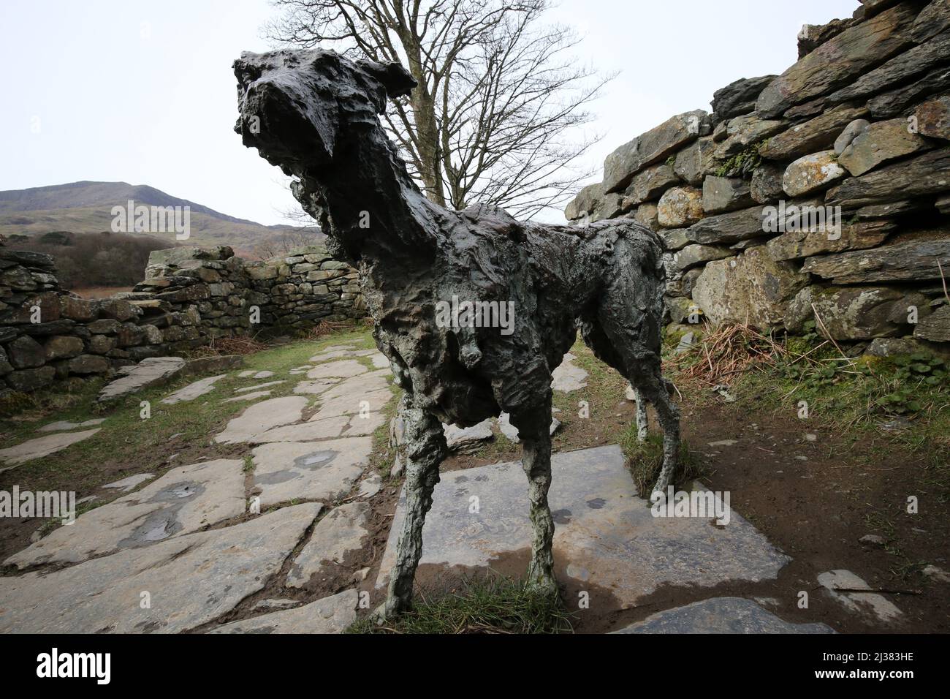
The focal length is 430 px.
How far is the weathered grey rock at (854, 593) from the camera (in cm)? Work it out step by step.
Edges: (826, 571), (891, 622)
Real size ~ 35.5 cm
Size in the image = sqrt((891 - 826)**2 + (622 - 571)**2) = 83 px
Depth = focal length * real size / size in the image = 430 * 35.5 / 83 = 183.9 cm
